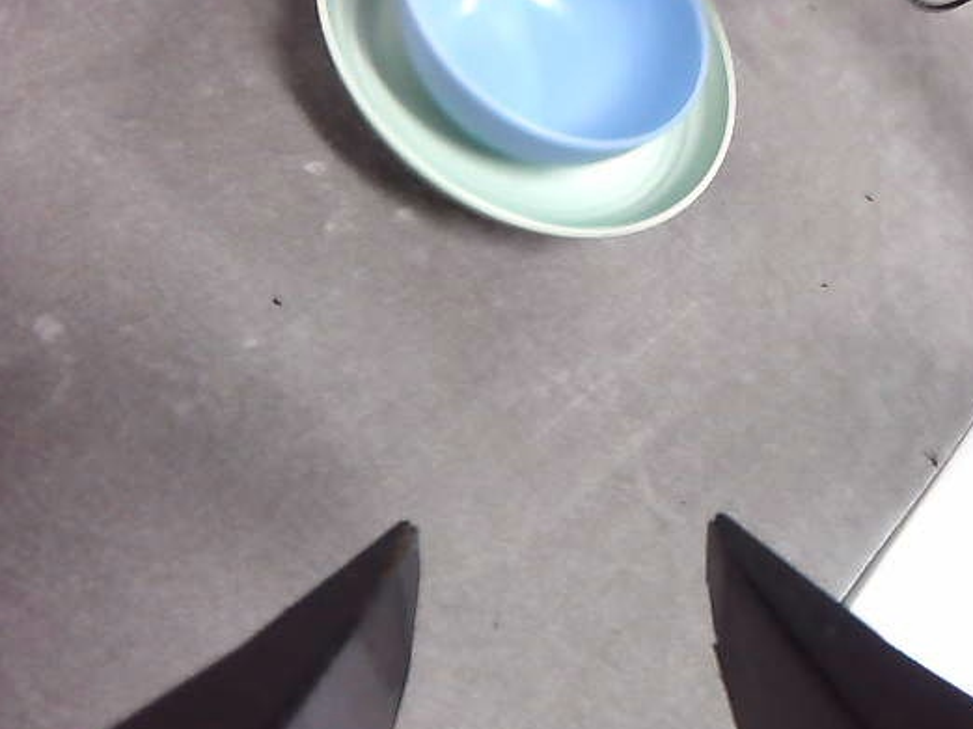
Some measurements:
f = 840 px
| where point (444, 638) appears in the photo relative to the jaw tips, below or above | Below. |
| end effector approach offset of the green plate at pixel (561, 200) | 0.31 m. |
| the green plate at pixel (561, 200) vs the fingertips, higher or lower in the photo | Higher. |
